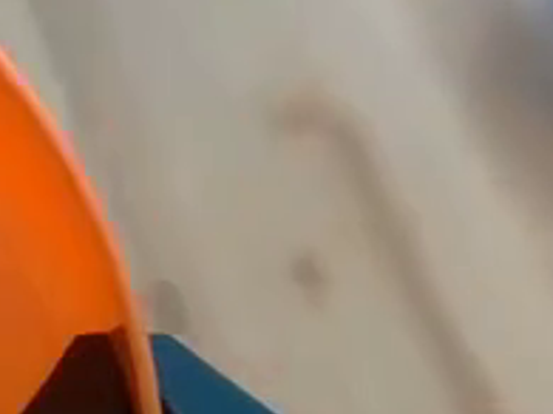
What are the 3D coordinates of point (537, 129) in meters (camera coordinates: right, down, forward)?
(0.117, -0.036, 0.469)

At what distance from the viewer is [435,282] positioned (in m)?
0.44

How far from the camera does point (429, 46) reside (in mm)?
484

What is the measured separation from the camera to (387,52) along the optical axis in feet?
1.58

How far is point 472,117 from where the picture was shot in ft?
1.54

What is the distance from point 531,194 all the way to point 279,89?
12.5 cm

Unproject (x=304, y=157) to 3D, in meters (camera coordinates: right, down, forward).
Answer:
(0.011, -0.023, 0.457)

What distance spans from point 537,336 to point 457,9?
0.549 ft

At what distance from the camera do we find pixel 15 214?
0.12 metres

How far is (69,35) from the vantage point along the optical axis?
478mm

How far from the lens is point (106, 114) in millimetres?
461

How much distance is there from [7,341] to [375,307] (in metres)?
0.31

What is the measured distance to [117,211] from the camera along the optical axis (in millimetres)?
440

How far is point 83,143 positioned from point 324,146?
11.7cm

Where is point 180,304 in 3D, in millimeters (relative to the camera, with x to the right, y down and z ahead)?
(-45, 45, 424)

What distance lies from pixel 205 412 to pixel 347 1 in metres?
0.43

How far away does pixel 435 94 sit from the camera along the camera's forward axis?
1.554ft
